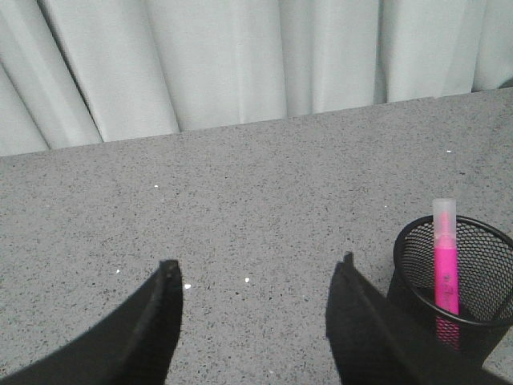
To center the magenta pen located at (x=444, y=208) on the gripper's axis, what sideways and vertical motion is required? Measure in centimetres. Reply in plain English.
To line the gripper up with the magenta pen located at (x=444, y=208) in its own frame, it should move 13.5 centimetres to the right and 4.8 centimetres down.
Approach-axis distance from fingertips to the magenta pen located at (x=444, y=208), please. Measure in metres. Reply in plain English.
The approach-axis offset between the TCP and the magenta pen located at (x=444, y=208) is 0.156 metres.
